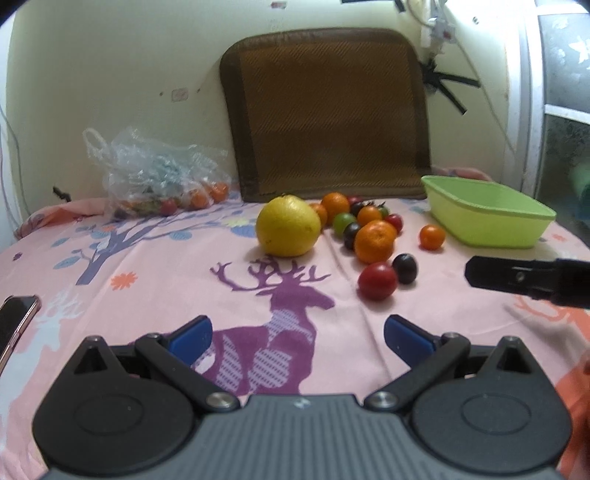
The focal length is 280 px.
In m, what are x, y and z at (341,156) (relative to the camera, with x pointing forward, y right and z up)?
(0.507, 0.077, 0.187)

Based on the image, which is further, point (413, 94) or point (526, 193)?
point (526, 193)

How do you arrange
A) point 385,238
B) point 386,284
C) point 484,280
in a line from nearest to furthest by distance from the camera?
point 484,280 → point 386,284 → point 385,238

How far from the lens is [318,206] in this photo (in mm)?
332

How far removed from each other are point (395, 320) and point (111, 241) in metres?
0.387

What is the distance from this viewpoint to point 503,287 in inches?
5.15

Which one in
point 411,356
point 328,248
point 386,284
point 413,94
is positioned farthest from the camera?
point 413,94

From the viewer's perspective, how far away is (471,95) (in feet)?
1.560

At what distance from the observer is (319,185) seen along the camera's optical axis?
1.656 ft

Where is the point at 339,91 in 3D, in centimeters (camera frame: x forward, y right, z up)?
(44.9, 7.0, 30.3)

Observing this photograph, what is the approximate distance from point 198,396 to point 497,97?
788mm

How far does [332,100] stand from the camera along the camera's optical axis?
1.501 feet

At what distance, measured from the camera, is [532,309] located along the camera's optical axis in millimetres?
183

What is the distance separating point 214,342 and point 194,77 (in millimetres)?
493

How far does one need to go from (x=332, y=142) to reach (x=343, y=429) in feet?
1.681

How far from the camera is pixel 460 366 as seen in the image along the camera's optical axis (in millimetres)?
76

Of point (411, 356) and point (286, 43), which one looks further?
point (286, 43)

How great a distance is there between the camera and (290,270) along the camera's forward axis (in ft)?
0.850

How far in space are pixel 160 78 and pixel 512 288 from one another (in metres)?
0.618

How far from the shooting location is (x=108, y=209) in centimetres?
42.0

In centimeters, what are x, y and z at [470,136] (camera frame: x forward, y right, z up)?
(52.2, 40.1, 27.8)

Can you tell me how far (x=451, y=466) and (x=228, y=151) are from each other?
1.812ft

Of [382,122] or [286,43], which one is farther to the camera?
[382,122]
